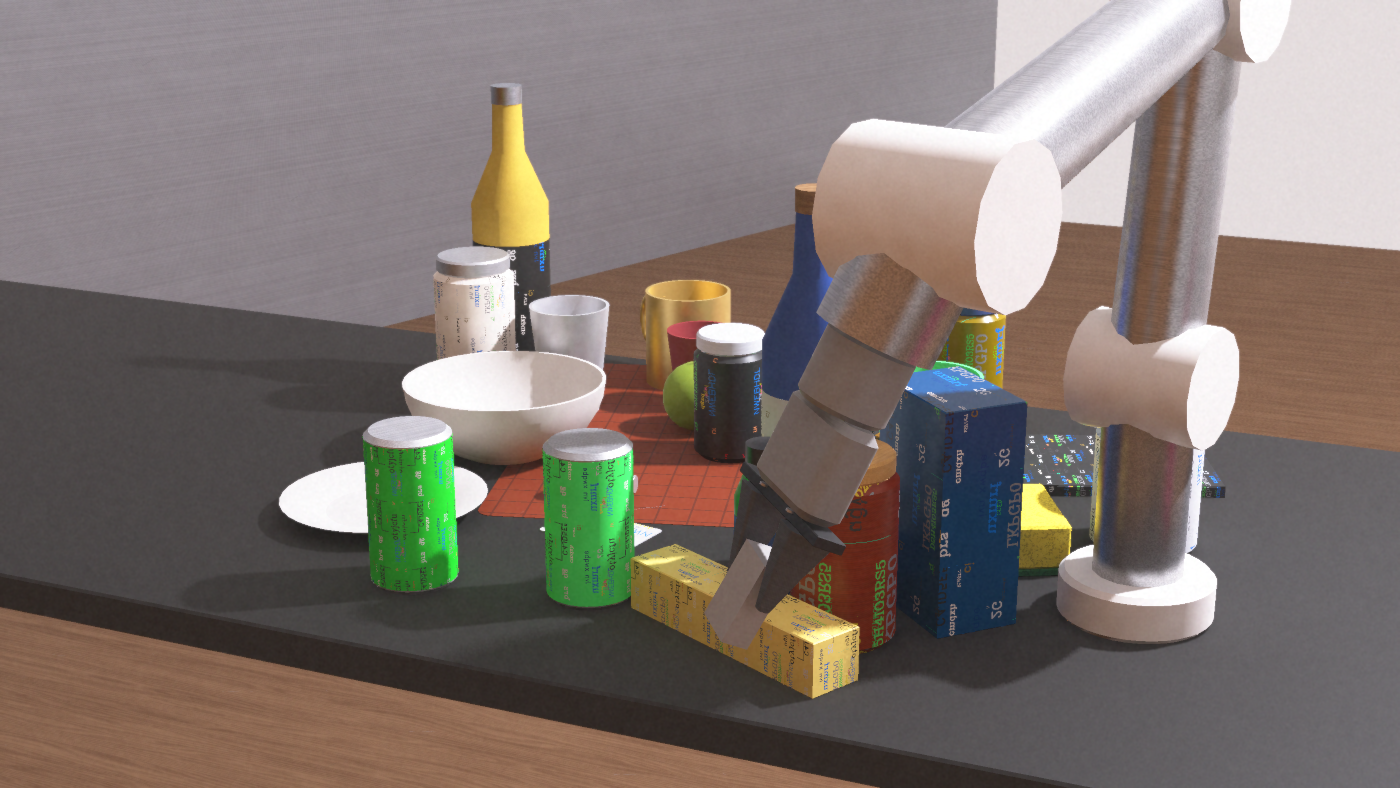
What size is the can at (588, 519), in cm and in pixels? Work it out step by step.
Actual size: about 13.3 cm
Edge pixels: (587, 428), (590, 610)
Apparent size = sqrt((590 - 587)^2 + (610 - 428)^2) = 182 px
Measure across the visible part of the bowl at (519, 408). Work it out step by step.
Actual size: about 16.5 cm
Edge pixels: (409, 408), (598, 408)
Apparent size = 598 - 409 = 189 px
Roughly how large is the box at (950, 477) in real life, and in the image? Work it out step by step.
Actual size: about 19.5 cm
Edge pixels: (942, 637), (956, 367)
Apparent size = sqrt((956 - 942)^2 + (637 - 367)^2) = 270 px
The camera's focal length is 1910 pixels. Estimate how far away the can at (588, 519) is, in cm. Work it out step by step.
Distance from the camera = focal length * actual size / apparent size = 1910 * 13.3 / 182 = 139.6 cm
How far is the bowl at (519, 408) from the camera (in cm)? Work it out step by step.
Distance from the camera = focal length * actual size / apparent size = 1910 * 16.5 / 189 = 166.7 cm
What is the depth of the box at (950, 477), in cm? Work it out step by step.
Distance from the camera = focal length * actual size / apparent size = 1910 * 19.5 / 270 = 137.9 cm
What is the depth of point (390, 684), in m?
1.34
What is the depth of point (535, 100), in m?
5.19
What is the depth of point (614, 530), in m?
1.38
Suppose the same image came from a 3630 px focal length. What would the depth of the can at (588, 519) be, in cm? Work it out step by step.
Distance from the camera = focal length * actual size / apparent size = 3630 * 13.3 / 182 = 265.3 cm
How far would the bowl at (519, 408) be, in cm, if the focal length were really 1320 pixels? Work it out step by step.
Distance from the camera = focal length * actual size / apparent size = 1320 * 16.5 / 189 = 115.2 cm
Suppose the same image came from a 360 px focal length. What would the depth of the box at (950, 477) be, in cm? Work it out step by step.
Distance from the camera = focal length * actual size / apparent size = 360 * 19.5 / 270 = 26.0 cm
